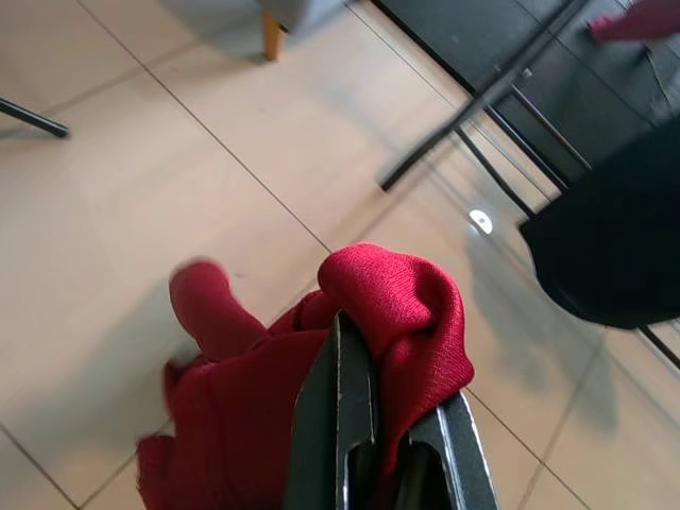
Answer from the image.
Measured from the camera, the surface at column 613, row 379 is 94.7cm away.
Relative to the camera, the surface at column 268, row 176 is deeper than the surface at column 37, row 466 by 24.2cm.
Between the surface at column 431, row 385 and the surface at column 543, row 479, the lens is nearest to the surface at column 431, row 385.
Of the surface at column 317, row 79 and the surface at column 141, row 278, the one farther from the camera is the surface at column 317, row 79.
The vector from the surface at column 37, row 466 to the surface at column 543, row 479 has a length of 83.8cm.
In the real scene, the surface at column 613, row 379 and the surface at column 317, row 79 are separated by 94.0cm, point to point.
